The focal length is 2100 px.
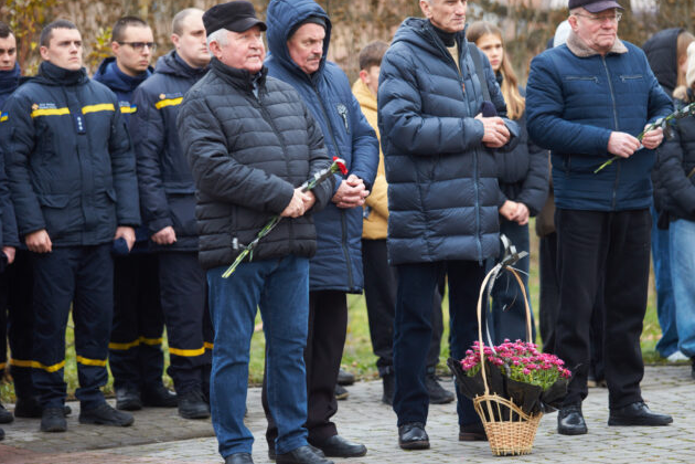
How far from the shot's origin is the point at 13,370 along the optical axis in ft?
47.5

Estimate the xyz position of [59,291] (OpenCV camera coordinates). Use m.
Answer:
(-1.86, 0.38, 13.62)

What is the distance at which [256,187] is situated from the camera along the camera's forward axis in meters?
10.2

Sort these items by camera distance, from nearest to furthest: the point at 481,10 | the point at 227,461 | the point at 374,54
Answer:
1. the point at 227,461
2. the point at 374,54
3. the point at 481,10

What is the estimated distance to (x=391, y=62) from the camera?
1157cm

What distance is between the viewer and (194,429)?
13.4 metres

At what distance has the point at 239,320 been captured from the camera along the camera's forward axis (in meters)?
10.5

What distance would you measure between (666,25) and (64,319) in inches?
453

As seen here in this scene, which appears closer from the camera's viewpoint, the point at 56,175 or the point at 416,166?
the point at 416,166

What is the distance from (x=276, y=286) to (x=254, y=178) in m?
0.75

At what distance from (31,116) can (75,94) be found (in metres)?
0.42

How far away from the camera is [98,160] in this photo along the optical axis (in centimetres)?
1384

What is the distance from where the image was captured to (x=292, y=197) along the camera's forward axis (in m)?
10.3

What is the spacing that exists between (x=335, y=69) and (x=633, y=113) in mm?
1764

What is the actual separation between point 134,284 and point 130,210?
120cm

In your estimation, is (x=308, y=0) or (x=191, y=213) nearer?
(x=308, y=0)

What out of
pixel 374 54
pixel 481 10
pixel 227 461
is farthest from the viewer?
pixel 481 10

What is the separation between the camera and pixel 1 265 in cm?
1341

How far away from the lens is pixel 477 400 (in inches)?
438

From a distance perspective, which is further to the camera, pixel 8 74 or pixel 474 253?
pixel 8 74

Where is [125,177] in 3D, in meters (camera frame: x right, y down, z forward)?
(-1.48, -0.36, 14.06)

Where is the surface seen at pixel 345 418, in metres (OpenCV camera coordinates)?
(-0.01, 1.22, 13.84)

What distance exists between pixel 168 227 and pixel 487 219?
10.2 ft
